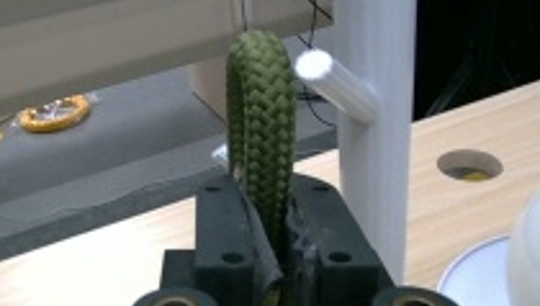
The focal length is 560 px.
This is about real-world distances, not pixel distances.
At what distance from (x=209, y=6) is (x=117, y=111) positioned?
0.749 meters

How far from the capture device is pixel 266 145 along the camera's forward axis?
0.100 meters

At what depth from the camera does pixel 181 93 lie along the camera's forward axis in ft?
7.324

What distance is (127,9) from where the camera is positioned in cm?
144.2

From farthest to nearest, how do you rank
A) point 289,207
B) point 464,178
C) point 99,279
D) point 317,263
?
point 464,178
point 99,279
point 289,207
point 317,263

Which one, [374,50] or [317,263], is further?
[374,50]

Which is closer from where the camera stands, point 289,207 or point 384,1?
point 289,207

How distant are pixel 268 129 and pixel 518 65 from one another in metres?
1.459

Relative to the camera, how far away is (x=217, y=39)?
1611mm

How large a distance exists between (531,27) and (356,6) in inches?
53.93

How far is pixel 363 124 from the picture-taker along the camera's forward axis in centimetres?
14.9

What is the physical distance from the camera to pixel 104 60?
4.826 ft

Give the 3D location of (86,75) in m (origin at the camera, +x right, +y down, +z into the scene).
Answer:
(-0.494, -0.206, 1.466)

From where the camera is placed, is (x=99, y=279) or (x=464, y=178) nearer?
(x=99, y=279)

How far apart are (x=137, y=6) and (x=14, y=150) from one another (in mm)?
821

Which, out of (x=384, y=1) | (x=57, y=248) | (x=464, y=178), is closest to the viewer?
(x=384, y=1)

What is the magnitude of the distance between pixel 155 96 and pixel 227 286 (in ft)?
7.236

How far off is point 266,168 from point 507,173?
40.2 cm

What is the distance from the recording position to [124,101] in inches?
87.02

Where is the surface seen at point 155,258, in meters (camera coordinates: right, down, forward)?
(-0.083, 0.076, 0.396)

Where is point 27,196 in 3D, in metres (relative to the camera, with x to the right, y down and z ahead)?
(-0.745, 0.133, 1.641)

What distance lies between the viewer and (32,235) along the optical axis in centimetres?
146.8

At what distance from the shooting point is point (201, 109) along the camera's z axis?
209.1 cm
